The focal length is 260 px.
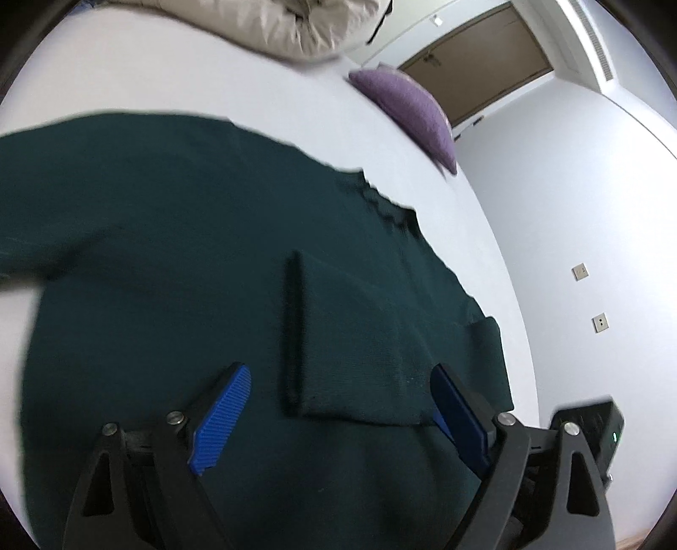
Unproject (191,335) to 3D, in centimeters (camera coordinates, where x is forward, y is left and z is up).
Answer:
(10.4, 6.8, -2.0)

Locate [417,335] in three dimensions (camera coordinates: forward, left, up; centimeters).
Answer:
(21.3, -6.8, -3.6)

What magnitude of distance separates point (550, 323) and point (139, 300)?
162.8 cm

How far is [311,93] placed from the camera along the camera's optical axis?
1.083ft

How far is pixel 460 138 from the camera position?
7.366 ft

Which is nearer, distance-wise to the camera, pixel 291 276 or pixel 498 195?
pixel 291 276

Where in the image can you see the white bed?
(177, 67)

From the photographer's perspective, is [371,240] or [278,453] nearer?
[278,453]

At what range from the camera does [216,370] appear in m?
0.107

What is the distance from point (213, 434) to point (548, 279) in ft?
5.589

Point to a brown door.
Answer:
(478, 76)

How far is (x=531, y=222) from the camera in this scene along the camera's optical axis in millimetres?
1362

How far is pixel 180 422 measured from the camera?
0.213ft

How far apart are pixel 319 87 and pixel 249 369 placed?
0.488 meters

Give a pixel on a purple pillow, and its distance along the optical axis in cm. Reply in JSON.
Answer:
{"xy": [406, 106], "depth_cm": 55.6}

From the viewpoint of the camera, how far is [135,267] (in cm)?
9.3

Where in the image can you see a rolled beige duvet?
(305,26)

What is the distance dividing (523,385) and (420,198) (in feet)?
1.558

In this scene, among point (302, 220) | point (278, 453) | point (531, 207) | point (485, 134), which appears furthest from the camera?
point (485, 134)

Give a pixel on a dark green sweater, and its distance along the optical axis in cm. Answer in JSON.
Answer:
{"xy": [169, 262], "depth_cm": 10.7}

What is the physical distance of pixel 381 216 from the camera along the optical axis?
273mm

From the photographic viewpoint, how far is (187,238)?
11.8 centimetres
